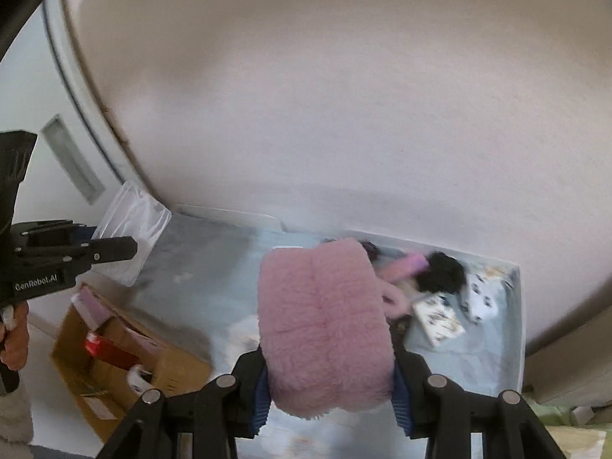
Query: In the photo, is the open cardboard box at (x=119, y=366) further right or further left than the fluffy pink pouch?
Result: left
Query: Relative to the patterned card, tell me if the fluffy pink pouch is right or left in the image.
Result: left
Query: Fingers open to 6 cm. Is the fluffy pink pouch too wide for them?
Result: No.
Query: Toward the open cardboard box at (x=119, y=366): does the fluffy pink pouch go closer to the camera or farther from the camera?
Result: farther
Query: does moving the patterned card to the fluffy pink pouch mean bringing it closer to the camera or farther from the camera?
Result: closer
